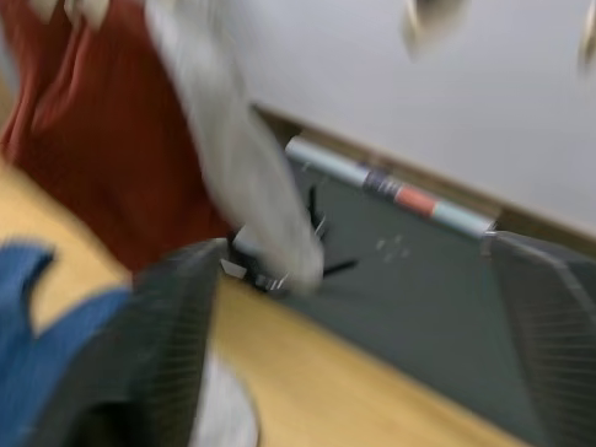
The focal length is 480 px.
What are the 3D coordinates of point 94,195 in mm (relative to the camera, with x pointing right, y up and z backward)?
(-98, 13, -236)

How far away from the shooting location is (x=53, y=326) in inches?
12.02

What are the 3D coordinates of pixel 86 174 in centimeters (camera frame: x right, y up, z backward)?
(-9.8, 2.3, -22.7)

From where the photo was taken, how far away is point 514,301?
94mm

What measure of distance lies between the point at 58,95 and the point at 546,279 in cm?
19.7

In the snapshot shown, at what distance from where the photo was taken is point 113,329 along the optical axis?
0.071m

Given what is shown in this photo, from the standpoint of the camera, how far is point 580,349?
0.069 m

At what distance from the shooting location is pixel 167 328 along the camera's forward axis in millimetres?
70

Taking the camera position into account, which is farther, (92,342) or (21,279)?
(21,279)

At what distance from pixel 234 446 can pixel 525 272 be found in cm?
20.6

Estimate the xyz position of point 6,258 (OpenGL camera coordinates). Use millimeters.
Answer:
(-204, -24, -346)

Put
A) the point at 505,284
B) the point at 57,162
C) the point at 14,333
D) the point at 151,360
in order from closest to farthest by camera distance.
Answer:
the point at 151,360
the point at 505,284
the point at 57,162
the point at 14,333

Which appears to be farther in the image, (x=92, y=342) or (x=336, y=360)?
(x=336, y=360)

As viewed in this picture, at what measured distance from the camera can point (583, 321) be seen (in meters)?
0.069

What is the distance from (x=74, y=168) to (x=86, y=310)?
12.2 centimetres

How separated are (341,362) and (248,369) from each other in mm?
53

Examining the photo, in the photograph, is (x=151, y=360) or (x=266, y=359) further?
(x=266, y=359)

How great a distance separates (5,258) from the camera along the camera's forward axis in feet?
1.135

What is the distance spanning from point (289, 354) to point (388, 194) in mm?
1011

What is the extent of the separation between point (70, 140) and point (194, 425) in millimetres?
165

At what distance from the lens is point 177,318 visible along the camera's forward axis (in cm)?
7.3

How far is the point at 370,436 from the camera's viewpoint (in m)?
0.249

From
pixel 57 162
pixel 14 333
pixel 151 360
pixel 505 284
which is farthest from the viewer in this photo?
pixel 14 333
